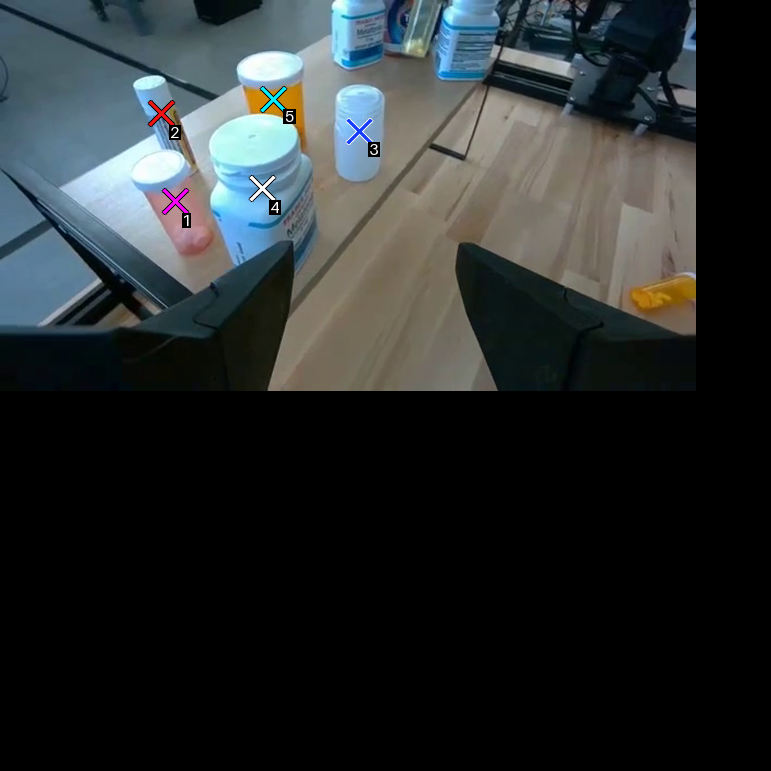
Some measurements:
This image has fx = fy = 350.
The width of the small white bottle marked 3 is 3.3 cm.
